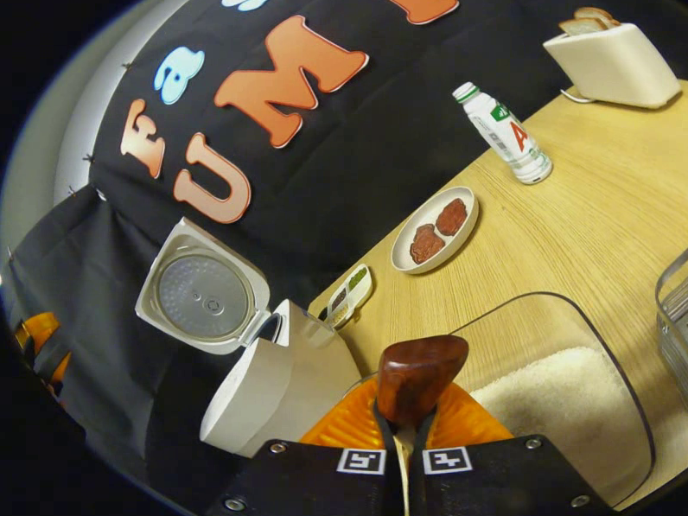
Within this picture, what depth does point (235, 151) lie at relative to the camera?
2.444ft

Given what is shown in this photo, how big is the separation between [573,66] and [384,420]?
0.57 metres

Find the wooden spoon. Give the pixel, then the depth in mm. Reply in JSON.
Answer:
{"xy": [418, 375], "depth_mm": 84}

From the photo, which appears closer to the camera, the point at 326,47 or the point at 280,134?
the point at 326,47

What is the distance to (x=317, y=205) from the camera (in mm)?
826

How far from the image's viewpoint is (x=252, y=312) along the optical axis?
21.12 inches

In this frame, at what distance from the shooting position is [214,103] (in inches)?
25.46

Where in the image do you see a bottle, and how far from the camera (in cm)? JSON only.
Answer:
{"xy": [507, 135], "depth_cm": 28.7}

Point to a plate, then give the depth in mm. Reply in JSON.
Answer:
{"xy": [436, 230], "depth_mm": 501}

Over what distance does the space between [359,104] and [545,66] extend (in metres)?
0.52

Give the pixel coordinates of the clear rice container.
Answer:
(581, 384)

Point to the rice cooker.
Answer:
(270, 384)

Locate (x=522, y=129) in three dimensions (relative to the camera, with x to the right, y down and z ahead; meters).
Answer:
(0.233, -0.202, 0.281)

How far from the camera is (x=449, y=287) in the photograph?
14.62 inches

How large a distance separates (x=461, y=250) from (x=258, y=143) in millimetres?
652

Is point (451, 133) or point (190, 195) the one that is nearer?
point (451, 133)

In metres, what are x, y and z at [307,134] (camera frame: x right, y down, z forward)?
(-0.114, -0.375, 0.684)

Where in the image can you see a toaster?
[611, 64]

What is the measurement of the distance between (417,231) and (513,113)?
45.2 centimetres

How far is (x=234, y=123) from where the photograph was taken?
68.6cm

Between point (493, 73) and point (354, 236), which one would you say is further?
point (354, 236)

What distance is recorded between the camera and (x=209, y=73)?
0.59m

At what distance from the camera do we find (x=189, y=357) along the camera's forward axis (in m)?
0.82
